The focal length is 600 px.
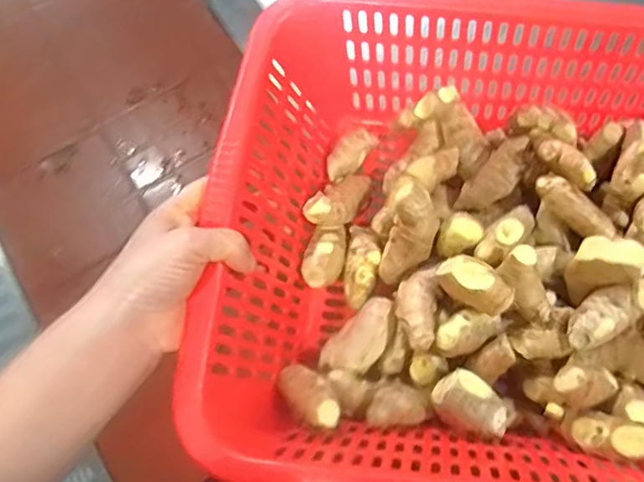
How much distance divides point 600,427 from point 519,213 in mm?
164

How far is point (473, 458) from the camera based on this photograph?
0.368m

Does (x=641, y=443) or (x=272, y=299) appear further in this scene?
(x=272, y=299)

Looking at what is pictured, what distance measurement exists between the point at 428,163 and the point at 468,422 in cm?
20.0

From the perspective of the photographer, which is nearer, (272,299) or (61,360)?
(61,360)

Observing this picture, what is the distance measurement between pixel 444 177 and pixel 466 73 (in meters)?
0.086

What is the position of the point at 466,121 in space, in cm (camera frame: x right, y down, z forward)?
(12.3, -10.0, 48.2)

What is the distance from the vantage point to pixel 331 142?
0.525m

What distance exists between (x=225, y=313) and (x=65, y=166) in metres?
1.298

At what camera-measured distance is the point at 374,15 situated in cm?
43.1

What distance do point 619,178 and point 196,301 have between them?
0.309 metres

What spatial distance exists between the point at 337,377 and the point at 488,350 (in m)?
0.107

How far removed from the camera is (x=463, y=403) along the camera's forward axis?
0.392 m

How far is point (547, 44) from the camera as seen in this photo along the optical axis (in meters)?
0.416

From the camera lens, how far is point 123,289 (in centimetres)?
35.4

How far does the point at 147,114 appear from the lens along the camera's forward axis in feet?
5.070

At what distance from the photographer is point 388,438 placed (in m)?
0.398

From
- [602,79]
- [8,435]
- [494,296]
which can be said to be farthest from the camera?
[602,79]

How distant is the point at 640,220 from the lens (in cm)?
39.2

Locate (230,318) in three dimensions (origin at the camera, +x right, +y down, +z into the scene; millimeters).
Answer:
(-53, 49, 396)

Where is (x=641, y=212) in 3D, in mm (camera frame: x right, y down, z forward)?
(230, -20, 393)

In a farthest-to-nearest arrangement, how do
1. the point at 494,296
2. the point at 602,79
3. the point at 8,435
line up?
1. the point at 602,79
2. the point at 494,296
3. the point at 8,435

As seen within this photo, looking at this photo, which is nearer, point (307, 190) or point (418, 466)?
point (418, 466)
